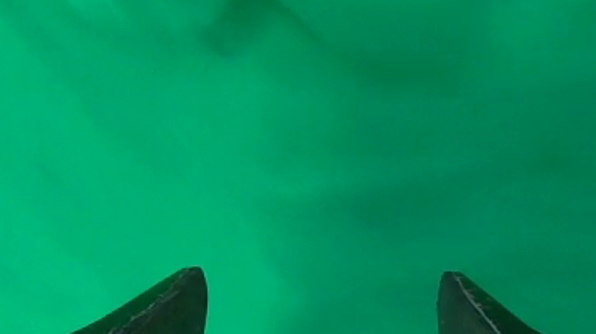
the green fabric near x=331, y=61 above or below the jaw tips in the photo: above
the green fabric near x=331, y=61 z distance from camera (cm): 17.9
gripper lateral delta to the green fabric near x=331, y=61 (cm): 0.2 to the right
